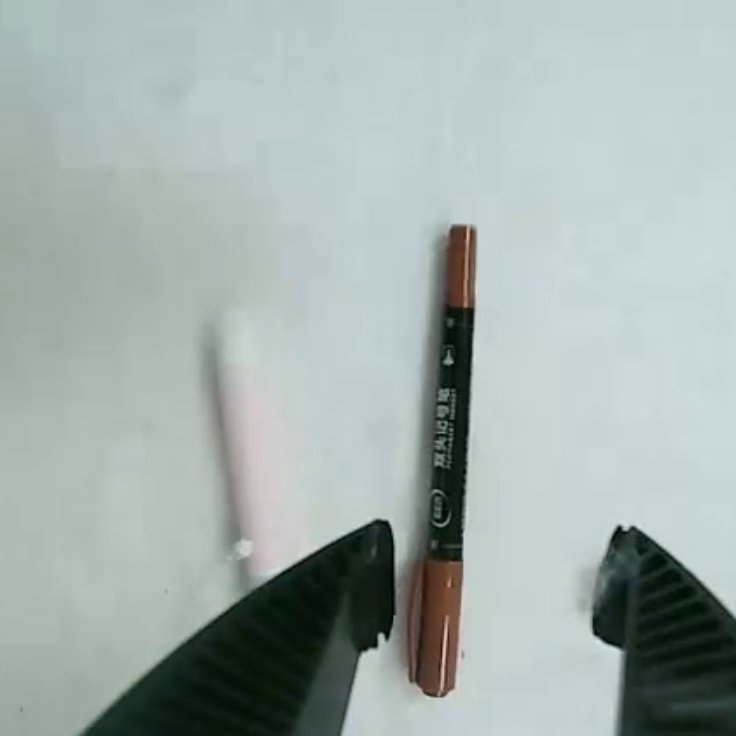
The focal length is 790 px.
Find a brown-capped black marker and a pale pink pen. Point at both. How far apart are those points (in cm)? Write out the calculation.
Brown-capped black marker: at (444, 437), depth ≈ 24.7 cm
Pale pink pen: at (256, 457), depth ≈ 24.0 cm
Offset in the image plane ≈ 5.8 cm
Depth offset = 24.7 - 24.0 = 0.7 cm
Straight-line distance = √(offset in the image plane² + depth offset²) = √(5.8² + 0.7²) = 5.8 cm
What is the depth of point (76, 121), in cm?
22.8
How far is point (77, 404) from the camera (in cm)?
23.1
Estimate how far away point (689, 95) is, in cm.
26.5
